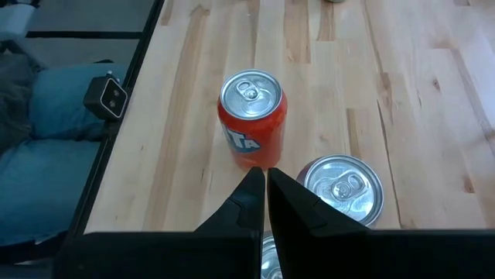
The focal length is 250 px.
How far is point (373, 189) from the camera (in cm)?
17.5
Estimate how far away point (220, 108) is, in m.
0.226
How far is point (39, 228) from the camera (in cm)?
50.8
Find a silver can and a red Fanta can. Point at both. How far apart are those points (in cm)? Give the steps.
Silver can: pixel (337, 177), depth ≈ 18.1 cm
Red Fanta can: pixel (253, 99), depth ≈ 21.9 cm
Gap in the image plane ≈ 8.5 cm
Depth gap = 21.9 − 18.1 = 3.8 cm
Distance = √(gap in the image plane² + depth gap²) = √(8.5² + 3.8²) = 9.3 cm
